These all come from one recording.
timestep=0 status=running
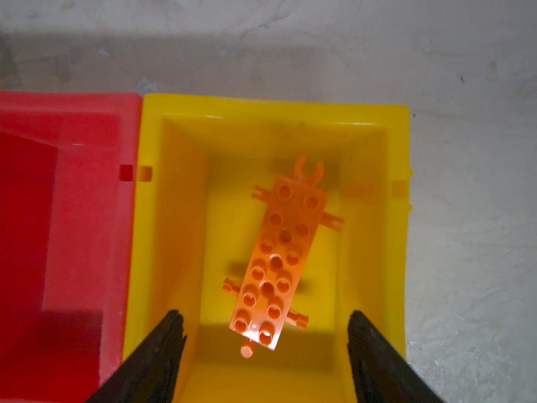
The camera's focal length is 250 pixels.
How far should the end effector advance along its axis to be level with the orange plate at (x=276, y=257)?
Approx. 0.053 m.

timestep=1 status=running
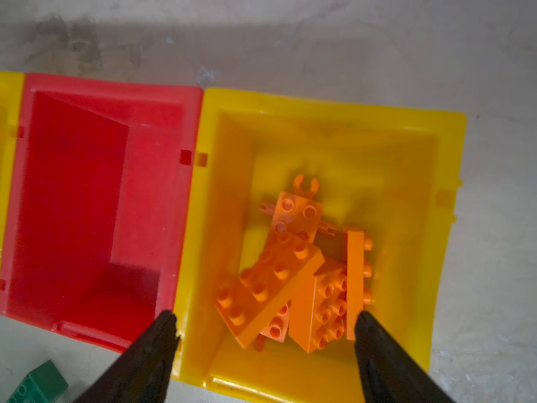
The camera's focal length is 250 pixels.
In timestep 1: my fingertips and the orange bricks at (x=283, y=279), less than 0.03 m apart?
No

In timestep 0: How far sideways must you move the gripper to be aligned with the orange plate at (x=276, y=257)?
That's 0.009 m to the right.

